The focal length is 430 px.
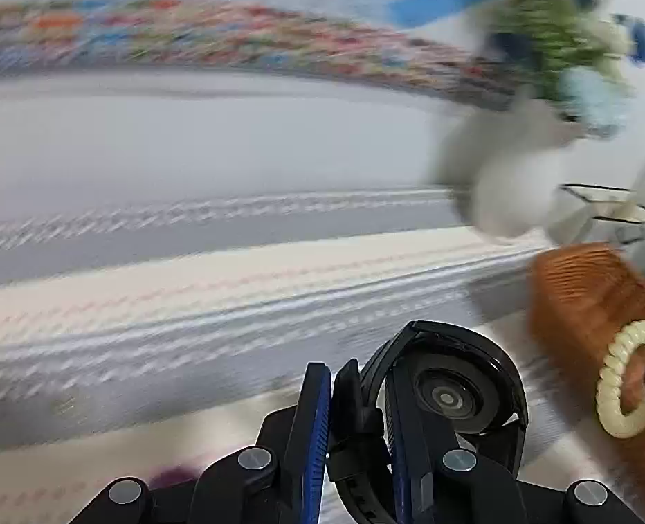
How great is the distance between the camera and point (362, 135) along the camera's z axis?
0.417m

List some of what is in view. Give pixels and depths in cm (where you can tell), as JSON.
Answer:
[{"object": "black watch", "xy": [455, 400], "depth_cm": 13.1}, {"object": "orange woven basket", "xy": [628, 365]}]

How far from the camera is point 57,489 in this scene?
0.178m

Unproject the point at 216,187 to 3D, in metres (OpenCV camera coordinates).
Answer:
(-0.099, -0.069, 0.384)

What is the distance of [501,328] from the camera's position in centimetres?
36.4

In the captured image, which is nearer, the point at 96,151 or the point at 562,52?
the point at 96,151

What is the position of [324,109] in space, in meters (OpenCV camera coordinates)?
(0.000, -0.141, 0.378)

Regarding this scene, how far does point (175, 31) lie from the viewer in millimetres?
273

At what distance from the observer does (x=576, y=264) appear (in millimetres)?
382

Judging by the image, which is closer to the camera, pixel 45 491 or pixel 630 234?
pixel 45 491

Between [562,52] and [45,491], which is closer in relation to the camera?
[45,491]

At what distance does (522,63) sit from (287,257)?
0.288 meters

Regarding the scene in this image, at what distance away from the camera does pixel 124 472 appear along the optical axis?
0.656ft

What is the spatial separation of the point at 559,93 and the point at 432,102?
0.136m

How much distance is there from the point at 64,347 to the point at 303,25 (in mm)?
300

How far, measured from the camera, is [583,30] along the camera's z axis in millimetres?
327

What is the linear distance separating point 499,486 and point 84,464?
0.223 meters

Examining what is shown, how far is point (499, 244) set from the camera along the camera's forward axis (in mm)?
468
